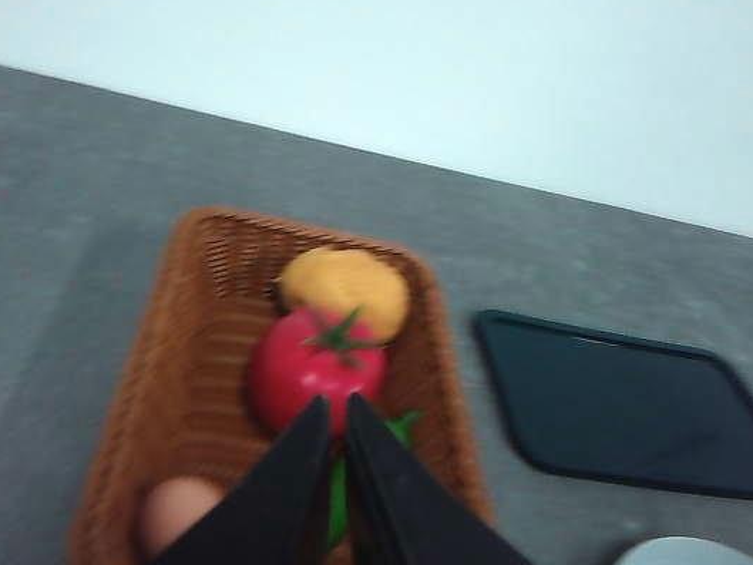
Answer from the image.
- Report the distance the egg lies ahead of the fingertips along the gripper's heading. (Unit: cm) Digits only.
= 13.7
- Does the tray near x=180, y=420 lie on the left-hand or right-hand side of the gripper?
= left
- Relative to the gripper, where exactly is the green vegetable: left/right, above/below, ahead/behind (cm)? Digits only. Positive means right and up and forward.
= +4.4, -16.0, +23.3
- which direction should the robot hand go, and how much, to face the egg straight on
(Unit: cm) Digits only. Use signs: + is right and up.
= -7.4, -13.9
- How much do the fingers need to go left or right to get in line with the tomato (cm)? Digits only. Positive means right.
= -1.7
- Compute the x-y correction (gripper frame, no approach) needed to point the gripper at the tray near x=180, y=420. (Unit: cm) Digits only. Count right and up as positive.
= -9.3, -15.0
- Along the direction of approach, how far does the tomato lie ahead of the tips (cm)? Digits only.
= 21.6
